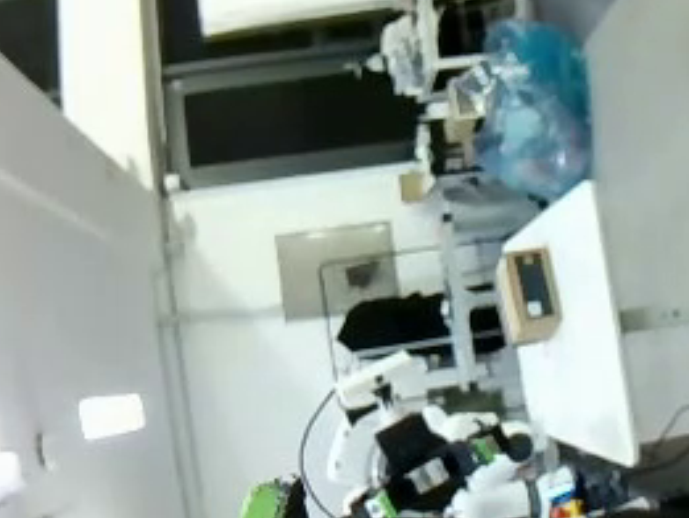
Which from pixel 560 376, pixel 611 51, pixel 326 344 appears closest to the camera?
pixel 560 376

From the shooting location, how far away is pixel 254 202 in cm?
466.5

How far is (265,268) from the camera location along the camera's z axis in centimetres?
463.7

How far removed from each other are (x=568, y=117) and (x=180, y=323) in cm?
227.6

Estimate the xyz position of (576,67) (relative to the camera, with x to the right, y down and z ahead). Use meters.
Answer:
(0.829, -0.699, 3.365)

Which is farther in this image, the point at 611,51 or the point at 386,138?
the point at 386,138

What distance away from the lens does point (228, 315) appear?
4.651m

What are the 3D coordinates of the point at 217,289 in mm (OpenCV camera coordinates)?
(-619, 145, 4647)

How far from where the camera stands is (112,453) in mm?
3854

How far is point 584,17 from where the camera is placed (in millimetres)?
3746

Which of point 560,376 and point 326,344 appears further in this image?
point 326,344

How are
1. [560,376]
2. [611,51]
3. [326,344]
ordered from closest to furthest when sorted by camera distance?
[560,376]
[611,51]
[326,344]

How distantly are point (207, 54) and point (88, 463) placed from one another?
225.4 cm

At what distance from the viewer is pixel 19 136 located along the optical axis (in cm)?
346.4

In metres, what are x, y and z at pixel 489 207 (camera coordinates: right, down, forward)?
(0.684, -0.245, 4.511)

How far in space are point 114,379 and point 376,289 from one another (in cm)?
132.9

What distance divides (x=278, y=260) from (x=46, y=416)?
1607 millimetres

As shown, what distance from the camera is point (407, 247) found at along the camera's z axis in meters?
4.602

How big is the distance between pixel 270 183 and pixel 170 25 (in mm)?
1112

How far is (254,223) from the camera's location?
465.7 cm

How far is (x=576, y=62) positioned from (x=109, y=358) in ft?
7.365

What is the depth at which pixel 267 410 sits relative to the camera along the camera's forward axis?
4609 mm

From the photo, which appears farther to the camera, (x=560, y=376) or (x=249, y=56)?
(x=249, y=56)
